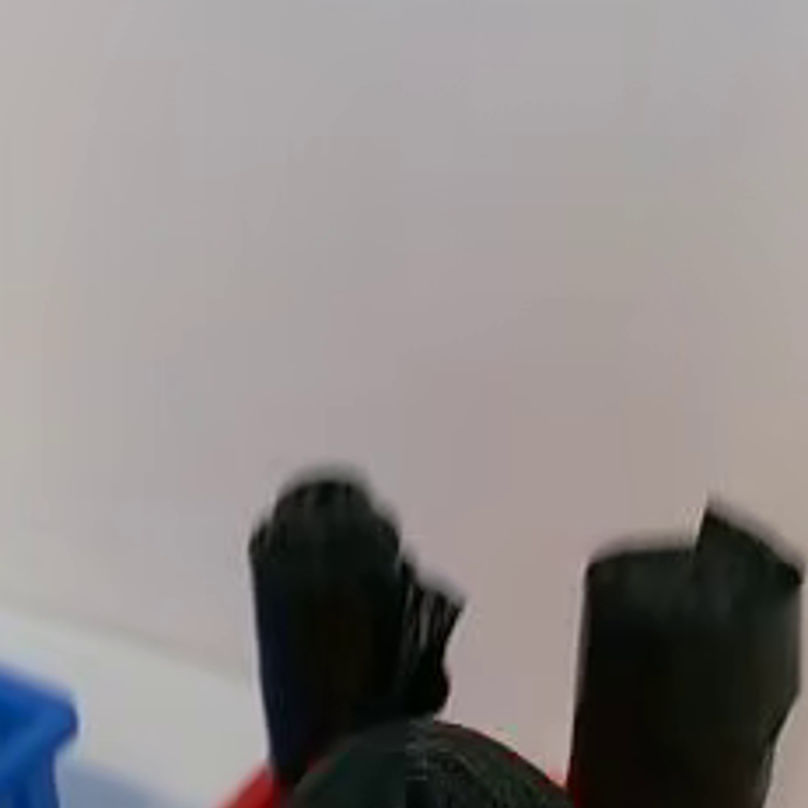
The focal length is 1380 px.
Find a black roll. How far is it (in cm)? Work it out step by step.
Location: (355, 631)
Edges: (260, 633), (455, 616)
Size in the image = sqrt((455 - 260)^2 + (633 - 616)^2) = 196 px
Physical size: about 4.8 cm
Distance = focal length * physical size / size in the image = 1380 * 4.8 / 196 = 33.8 cm
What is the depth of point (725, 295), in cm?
39.7
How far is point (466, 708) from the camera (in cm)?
51.0
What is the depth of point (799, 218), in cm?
37.8
